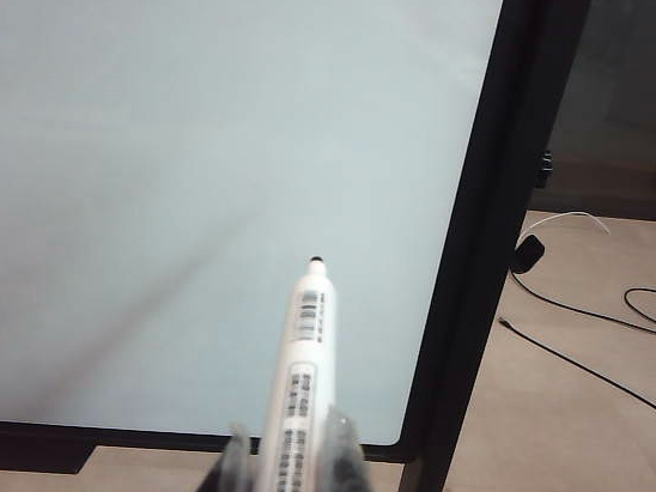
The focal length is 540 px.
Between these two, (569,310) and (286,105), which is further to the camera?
(569,310)

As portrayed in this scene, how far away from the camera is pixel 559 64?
0.25 meters

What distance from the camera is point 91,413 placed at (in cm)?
35.9

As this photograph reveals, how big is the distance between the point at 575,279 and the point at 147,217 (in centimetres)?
204.2

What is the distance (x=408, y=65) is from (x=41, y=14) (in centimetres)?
17.3

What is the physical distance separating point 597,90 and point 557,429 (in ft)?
5.23

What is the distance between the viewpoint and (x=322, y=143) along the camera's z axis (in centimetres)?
28.4

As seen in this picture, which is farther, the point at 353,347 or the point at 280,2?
the point at 353,347

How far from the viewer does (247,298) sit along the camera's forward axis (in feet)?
1.07

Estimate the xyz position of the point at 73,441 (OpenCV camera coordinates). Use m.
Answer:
(-0.161, 0.124, 0.353)

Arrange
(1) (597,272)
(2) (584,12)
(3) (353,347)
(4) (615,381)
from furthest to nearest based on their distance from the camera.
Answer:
(1) (597,272), (4) (615,381), (3) (353,347), (2) (584,12)

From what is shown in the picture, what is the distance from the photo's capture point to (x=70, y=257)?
309 millimetres

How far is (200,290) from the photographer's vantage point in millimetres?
322

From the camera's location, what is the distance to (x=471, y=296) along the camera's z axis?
1.045ft

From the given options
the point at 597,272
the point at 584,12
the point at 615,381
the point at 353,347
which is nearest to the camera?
the point at 584,12

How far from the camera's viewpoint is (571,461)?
1265 mm

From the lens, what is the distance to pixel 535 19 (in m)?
0.25

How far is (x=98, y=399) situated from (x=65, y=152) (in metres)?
0.16

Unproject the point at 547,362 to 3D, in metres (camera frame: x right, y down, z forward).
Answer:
(0.641, 0.338, 1.588)

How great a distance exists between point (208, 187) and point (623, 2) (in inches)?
95.09

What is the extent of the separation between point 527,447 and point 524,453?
2.5 centimetres

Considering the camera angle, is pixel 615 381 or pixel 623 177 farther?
pixel 623 177

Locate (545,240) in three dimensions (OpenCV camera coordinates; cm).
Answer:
(93.5, -2.6, 233.0)
